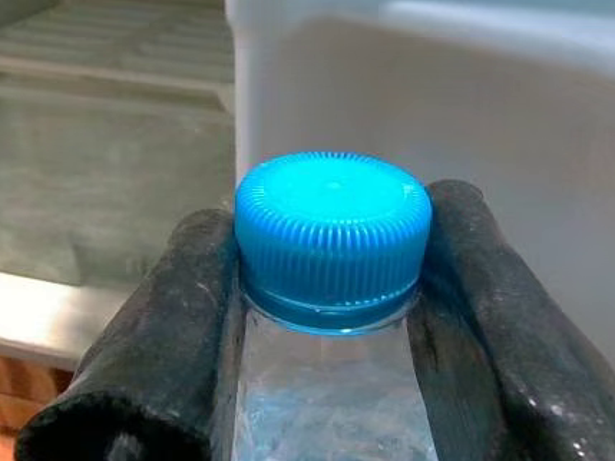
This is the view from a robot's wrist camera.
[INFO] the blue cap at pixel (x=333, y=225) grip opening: 0.03 metres
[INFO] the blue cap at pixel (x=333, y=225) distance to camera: 0.08 metres
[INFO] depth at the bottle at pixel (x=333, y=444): 0.10 metres
